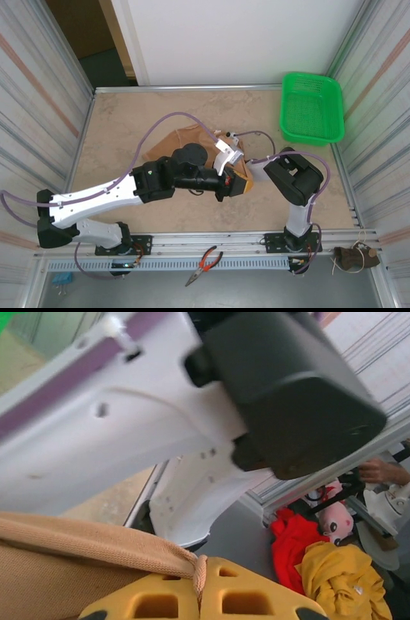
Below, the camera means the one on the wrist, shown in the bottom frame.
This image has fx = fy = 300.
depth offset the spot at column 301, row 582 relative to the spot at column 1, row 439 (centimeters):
53
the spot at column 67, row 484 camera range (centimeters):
13
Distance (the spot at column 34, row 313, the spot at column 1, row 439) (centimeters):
60
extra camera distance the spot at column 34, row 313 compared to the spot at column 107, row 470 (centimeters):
44
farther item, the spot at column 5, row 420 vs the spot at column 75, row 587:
spot at column 5, row 420
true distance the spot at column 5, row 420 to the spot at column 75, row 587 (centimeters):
8
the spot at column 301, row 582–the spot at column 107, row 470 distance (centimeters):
62
